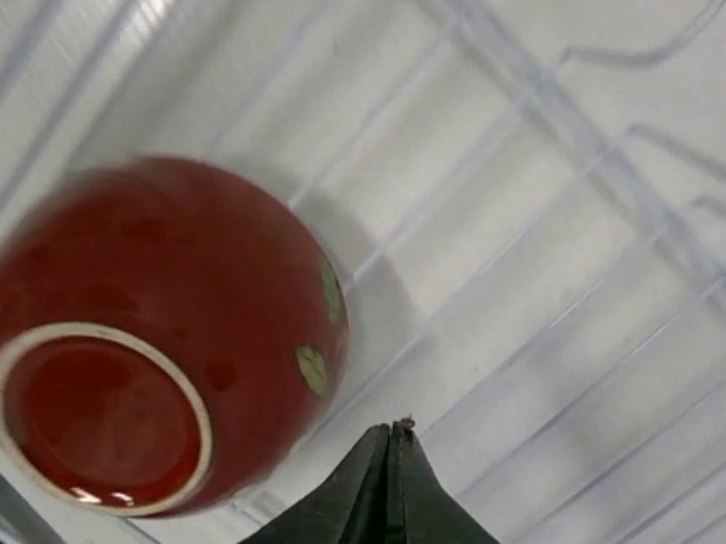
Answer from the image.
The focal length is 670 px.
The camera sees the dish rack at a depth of 23.4 cm.
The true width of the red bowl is 9.3 cm.
